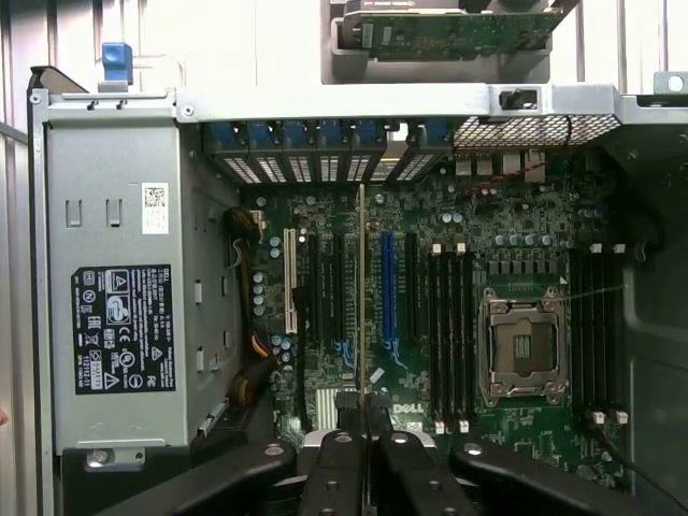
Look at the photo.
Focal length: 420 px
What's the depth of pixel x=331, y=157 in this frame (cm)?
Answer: 27.2 centimeters
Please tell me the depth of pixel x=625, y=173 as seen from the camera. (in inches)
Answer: 14.2 inches
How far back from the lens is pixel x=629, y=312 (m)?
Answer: 0.366 meters
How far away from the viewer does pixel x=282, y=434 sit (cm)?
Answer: 35.9 centimeters
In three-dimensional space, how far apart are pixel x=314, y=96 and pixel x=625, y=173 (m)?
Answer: 0.298 meters
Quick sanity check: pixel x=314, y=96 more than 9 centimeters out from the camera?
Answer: yes
